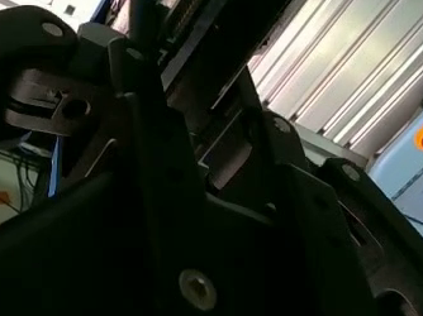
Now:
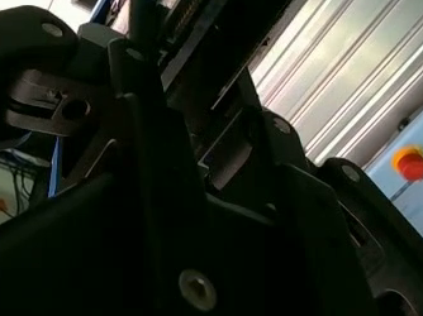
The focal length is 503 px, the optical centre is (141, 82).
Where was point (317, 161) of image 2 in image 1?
[336, 139]
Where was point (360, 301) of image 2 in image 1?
on the gripper
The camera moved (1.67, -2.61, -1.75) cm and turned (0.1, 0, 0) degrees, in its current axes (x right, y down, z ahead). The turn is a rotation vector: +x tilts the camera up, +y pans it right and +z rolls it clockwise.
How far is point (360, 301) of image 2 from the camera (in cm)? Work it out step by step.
Same point in image 1: it moves with the camera, so can't triangulate
Estimated depth: about 7.7 cm
